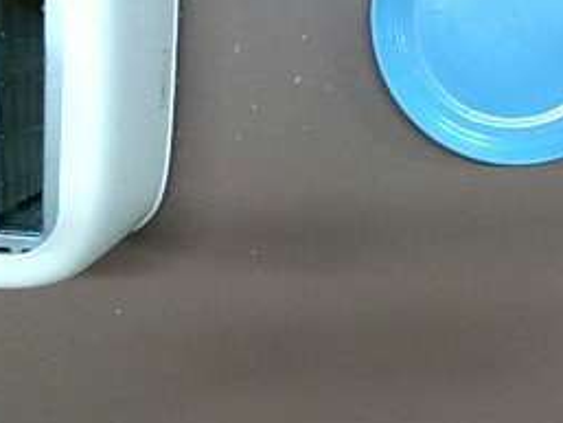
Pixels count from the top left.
- camera to the point at (539, 334) distance pls
Report lengths in millimeters.
- 621 millimetres
- Which is nearer in depth, the point at (77, 88) or the point at (557, 257)?
- The point at (77, 88)
- Looking at this photo, what's the depth of the point at (439, 69), in millimeters?
- 577 millimetres
